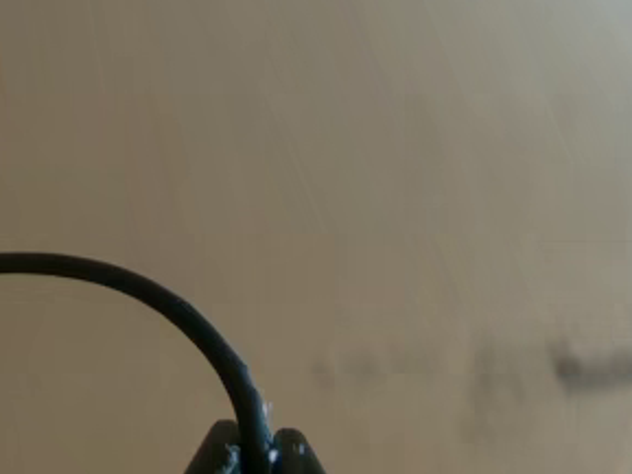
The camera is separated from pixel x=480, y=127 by 32.8 cm.
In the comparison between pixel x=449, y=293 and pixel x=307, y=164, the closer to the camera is pixel x=307, y=164.
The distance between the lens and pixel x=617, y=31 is 30.9 cm.
